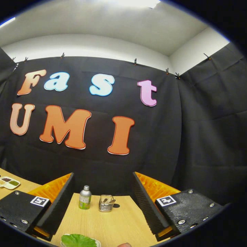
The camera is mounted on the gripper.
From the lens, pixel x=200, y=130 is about 33.3 inches away.
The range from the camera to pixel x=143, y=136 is 33.5 inches.
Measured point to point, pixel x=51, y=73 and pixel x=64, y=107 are 19.0 inches apart.
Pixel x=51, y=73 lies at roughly 32.3 inches from the camera.
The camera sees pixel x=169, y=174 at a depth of 32.9 inches.
